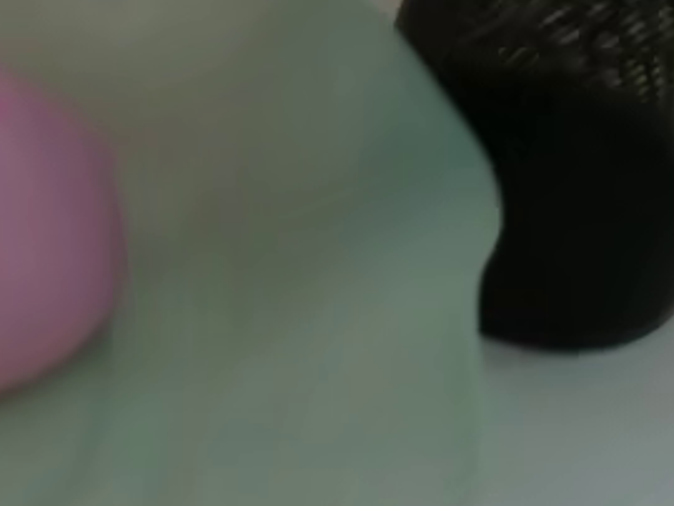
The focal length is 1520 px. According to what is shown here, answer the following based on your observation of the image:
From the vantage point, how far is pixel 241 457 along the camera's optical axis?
0.265m

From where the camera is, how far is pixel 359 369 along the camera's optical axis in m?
0.260

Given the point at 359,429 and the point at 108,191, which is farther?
the point at 108,191

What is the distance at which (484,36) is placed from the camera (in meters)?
0.276

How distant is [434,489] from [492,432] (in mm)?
76

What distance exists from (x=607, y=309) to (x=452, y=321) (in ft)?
0.241

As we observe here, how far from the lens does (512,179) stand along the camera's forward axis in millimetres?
292

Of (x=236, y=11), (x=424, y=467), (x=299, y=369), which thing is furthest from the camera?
(x=236, y=11)

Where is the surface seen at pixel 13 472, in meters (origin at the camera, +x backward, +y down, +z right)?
(-0.277, 0.040, -0.059)

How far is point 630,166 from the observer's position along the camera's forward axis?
28.4 centimetres

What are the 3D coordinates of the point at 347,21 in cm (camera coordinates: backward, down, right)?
(-29.2, -4.4, 0.2)

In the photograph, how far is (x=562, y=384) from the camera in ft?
1.044

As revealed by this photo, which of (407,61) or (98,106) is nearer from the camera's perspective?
(407,61)

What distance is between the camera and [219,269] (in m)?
0.306

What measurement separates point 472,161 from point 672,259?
5.5 centimetres

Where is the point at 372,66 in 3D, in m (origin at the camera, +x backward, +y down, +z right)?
(-0.288, -0.035, 0.006)

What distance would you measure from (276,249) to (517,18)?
66 mm

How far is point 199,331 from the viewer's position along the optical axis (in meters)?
0.299

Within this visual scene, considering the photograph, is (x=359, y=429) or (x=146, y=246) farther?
(x=146, y=246)

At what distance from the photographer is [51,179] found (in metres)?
0.272

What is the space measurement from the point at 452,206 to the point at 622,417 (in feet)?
0.234

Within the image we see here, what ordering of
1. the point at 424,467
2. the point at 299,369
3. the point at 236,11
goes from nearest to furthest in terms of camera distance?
1. the point at 424,467
2. the point at 299,369
3. the point at 236,11

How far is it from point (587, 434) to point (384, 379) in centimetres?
7.3
